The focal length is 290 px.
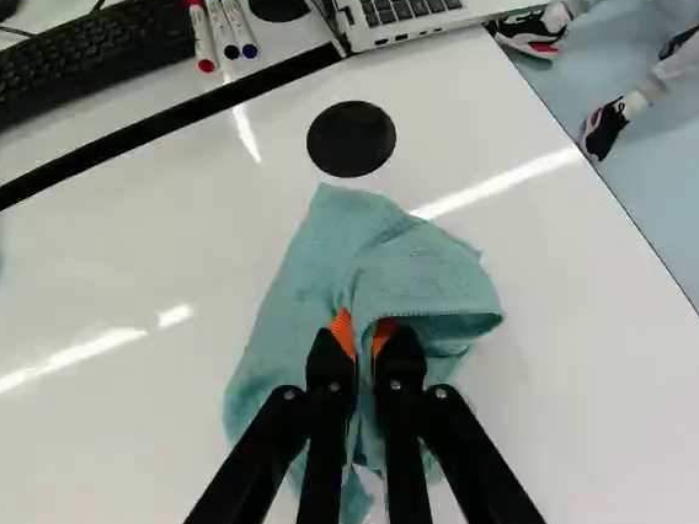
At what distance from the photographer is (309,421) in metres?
0.117

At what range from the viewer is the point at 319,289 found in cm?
19.3

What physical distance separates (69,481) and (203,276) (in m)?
0.193

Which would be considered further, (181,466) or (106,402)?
(106,402)

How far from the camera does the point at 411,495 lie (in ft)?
0.281

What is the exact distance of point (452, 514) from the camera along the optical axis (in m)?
0.201

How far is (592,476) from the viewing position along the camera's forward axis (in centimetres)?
19.9

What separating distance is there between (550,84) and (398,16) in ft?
4.288

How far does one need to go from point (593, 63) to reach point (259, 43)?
5.200ft

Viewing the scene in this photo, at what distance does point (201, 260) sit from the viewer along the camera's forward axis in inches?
11.06

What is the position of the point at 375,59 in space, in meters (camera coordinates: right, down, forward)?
(0.029, -0.222, 0.326)

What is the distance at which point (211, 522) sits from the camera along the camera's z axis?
3.19 inches

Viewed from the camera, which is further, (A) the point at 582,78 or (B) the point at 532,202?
(A) the point at 582,78

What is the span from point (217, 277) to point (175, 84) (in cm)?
23.6

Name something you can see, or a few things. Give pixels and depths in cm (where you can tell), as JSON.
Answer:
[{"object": "towel", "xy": [419, 263]}, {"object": "keyboard", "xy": [80, 54], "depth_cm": 33.4}]

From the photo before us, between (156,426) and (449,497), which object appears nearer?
(449,497)

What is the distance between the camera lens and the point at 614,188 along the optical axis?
3.475ft

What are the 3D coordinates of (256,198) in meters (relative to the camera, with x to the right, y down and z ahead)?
(-0.090, -0.062, 0.293)
